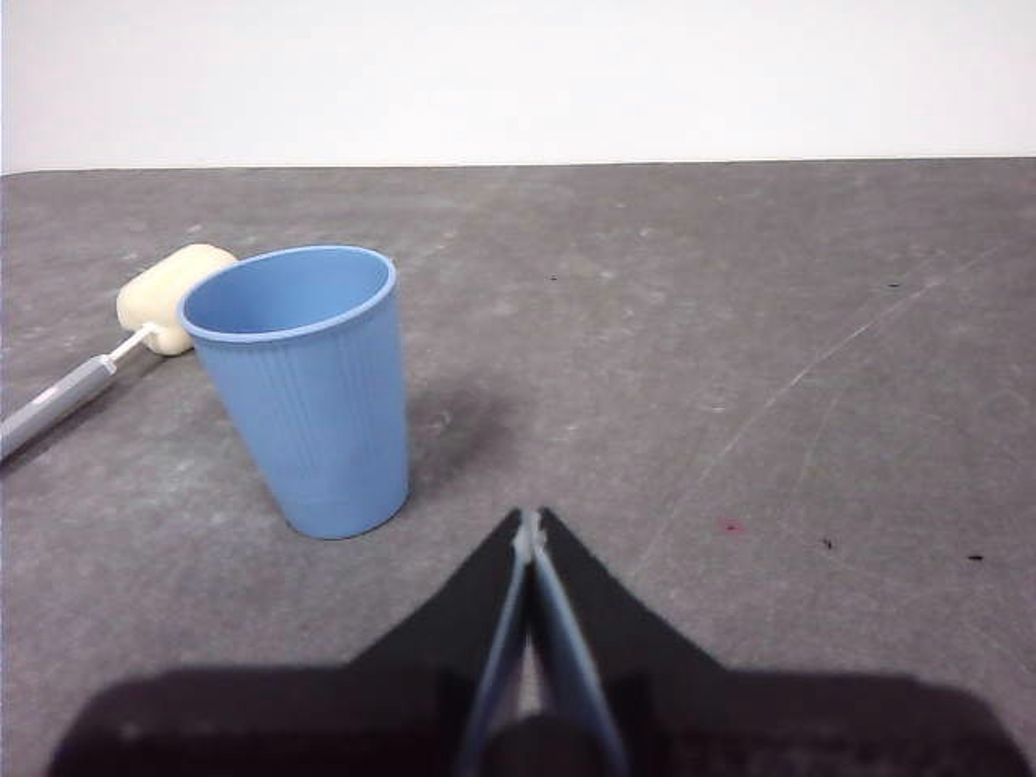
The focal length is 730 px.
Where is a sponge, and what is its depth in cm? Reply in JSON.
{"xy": [146, 303], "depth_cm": 44.6}
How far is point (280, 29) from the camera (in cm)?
75.4
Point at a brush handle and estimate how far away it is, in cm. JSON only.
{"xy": [94, 373], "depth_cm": 41.5}
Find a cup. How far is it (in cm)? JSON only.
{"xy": [275, 371], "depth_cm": 26.2}
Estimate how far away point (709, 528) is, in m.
0.300
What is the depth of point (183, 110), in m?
0.830
